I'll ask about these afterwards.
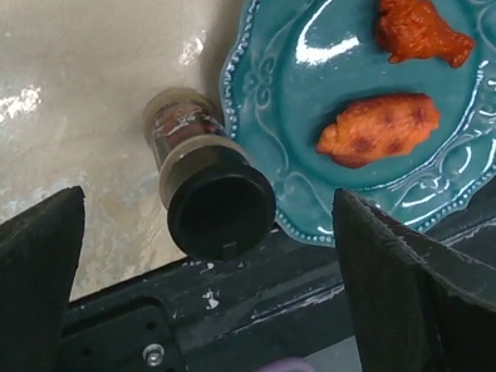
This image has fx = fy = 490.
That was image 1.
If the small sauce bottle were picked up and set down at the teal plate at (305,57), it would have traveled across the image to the right.
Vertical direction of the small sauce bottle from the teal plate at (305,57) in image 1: down
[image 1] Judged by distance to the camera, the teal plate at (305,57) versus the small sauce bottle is farther.
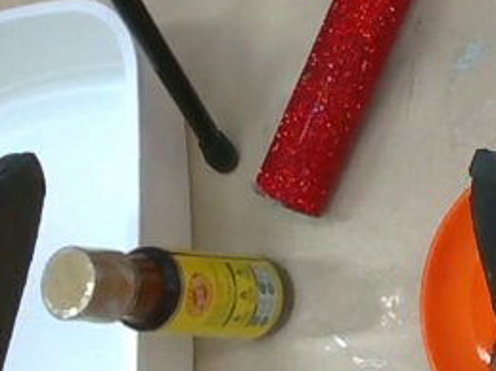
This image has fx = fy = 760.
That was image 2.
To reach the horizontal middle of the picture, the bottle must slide right.
